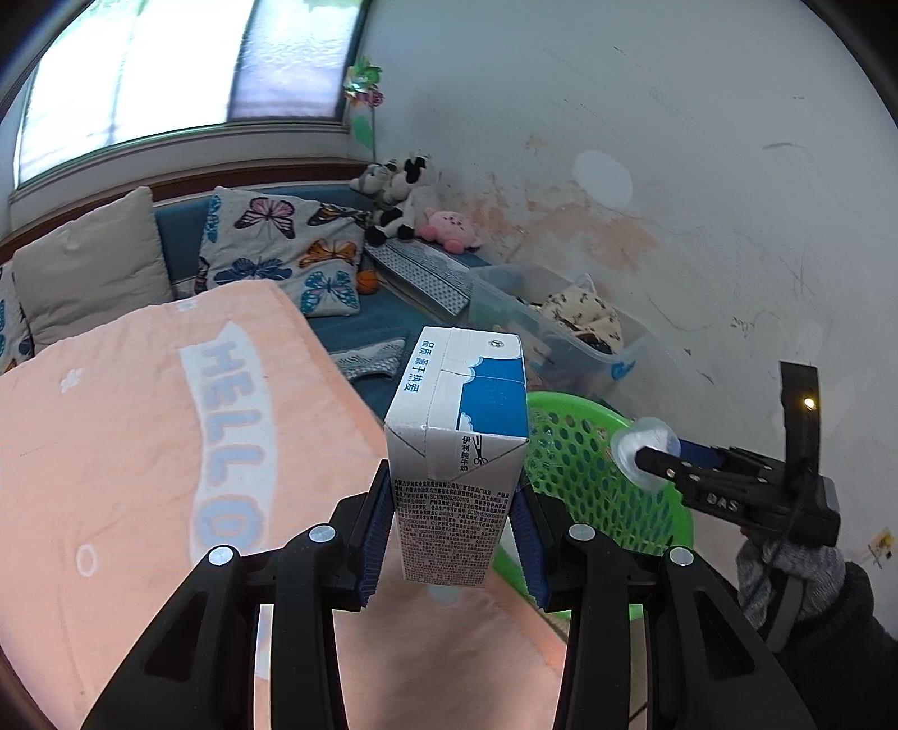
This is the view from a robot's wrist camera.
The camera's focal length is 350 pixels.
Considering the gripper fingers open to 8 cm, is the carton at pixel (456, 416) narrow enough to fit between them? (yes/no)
yes
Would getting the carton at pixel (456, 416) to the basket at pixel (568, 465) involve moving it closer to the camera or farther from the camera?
farther
